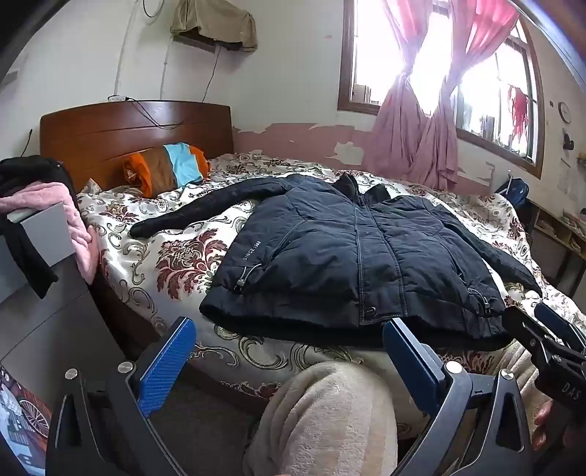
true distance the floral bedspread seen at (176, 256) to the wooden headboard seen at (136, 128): 40.0 in
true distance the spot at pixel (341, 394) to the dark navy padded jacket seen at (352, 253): 7.7 in
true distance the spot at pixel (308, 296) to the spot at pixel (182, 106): 57.6 in
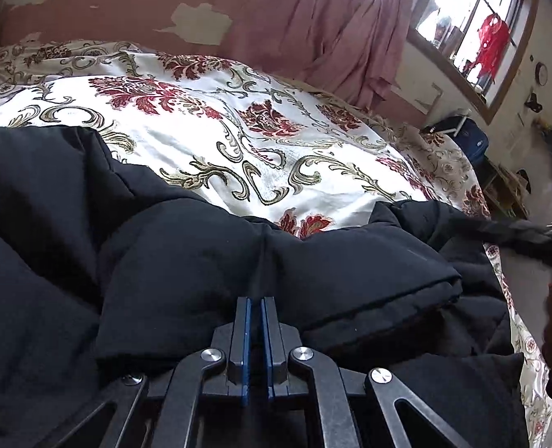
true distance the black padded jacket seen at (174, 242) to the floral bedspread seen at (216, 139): 7.5 in
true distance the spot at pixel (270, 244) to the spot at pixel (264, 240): 0.2 in
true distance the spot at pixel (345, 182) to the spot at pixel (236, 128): 6.5 in
